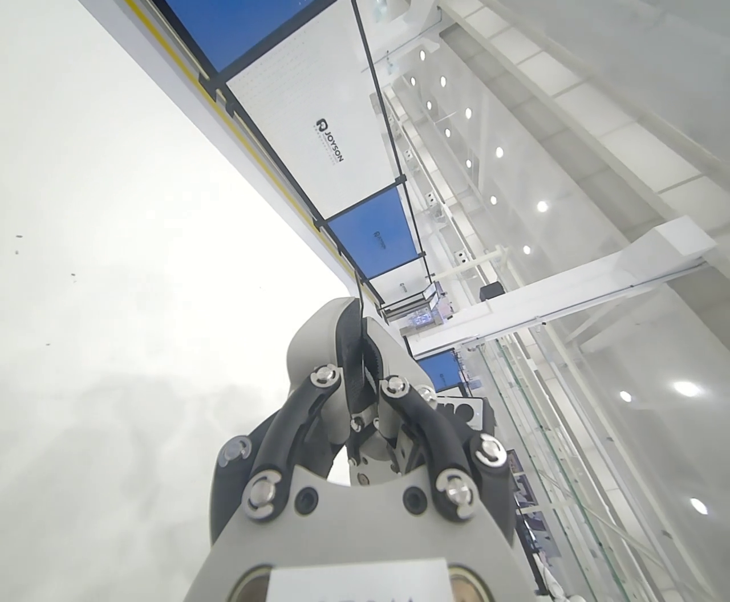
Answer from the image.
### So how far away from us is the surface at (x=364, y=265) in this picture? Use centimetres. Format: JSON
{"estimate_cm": 329.1}

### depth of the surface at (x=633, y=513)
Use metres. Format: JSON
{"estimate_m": 3.522}

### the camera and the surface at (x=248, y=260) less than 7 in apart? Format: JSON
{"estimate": false}

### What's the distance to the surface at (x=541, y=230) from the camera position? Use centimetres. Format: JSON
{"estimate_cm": 405.9}

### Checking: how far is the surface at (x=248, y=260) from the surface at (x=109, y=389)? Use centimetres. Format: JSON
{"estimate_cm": 23.4}

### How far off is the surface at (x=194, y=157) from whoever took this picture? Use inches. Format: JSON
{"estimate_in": 12.9}

